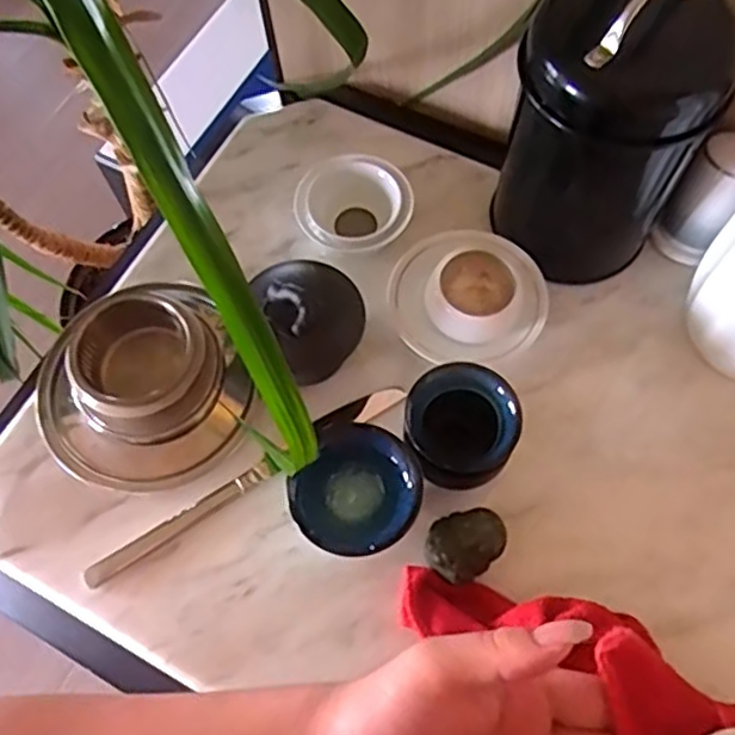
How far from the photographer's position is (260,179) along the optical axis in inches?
20.14

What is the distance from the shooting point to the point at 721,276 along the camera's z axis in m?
0.387

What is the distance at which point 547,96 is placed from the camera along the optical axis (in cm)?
36.2

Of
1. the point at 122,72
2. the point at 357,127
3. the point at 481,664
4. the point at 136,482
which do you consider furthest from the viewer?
the point at 357,127

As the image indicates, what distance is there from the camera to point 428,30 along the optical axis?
477 mm

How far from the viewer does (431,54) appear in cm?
49.4

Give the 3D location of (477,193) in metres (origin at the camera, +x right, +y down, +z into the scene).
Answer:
(0.075, -0.117, 0.489)

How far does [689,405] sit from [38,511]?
1.276 ft

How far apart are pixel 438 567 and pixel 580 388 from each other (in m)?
0.143

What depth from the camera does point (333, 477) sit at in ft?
1.261

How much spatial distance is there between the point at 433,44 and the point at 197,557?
362 millimetres

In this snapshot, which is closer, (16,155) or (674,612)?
(674,612)

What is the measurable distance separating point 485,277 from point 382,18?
19.4cm

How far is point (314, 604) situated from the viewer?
39.7 cm

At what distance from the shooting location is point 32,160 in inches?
61.18

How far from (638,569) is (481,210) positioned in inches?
9.55

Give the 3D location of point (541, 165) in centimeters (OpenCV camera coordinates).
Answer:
(9.9, -11.6, 41.4)

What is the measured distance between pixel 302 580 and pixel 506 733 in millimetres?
153

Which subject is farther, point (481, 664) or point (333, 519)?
point (333, 519)

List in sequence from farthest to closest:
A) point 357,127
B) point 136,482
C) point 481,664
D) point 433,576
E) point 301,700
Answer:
point 357,127, point 136,482, point 433,576, point 301,700, point 481,664

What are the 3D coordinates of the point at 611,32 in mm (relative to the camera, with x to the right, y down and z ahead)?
(111, -152, 329)

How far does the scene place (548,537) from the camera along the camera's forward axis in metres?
0.405

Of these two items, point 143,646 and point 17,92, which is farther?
point 17,92
